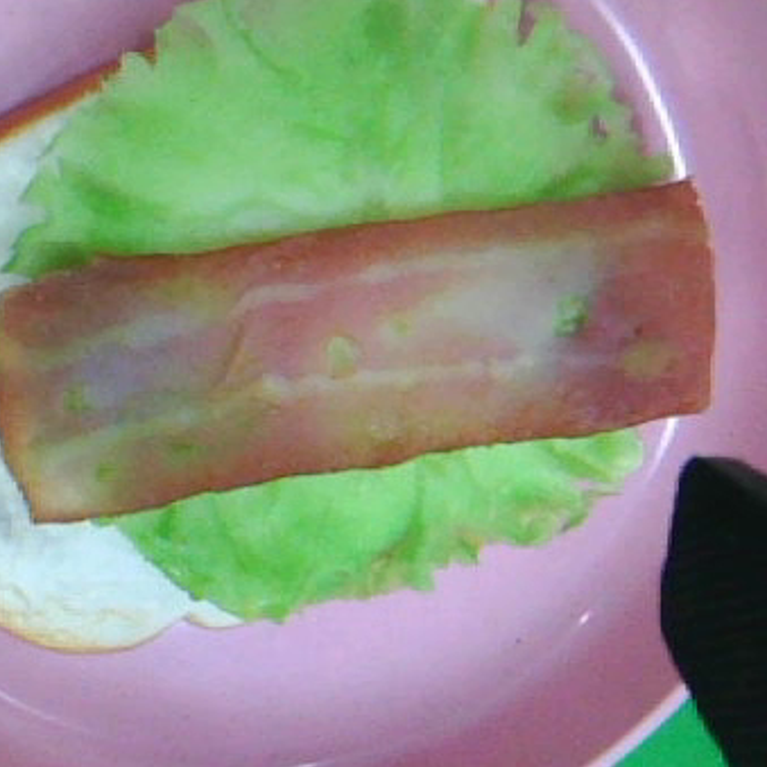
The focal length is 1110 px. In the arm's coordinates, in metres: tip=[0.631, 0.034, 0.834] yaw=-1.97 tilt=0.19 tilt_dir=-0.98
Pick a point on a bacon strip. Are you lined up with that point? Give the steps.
Bacon strip: pixel (152, 381)
Going straight down, the gripper lands at: (172, 357)
Gap right in the picture ≈ -0.004 m
Gap up in the picture ≈ -0.004 m
Picture right, in the arm's axes = (cos(yaw), sin(yaw)) = (cos(-1.97), sin(-1.97)) = (-0.389, -0.921)
Picture up, in the arm's axes = (-sin(yaw), cos(yaw)) = (0.921, -0.389)
Move = gap right × picture right + gap up × picture up = -0.004 × (-0.389, -0.921) + (-0.004) × (0.921, -0.389) = (-0.002, 0.005) m
Goal = tip + move = (0.631, 0.034) + (-0.002, 0.005) = (0.629, 0.039) m
Length of the move = √((-0.002)² + 0.005²) = 0.005 m
Lined up (within 0.02 m)? 0.005 < 0.02, so yes
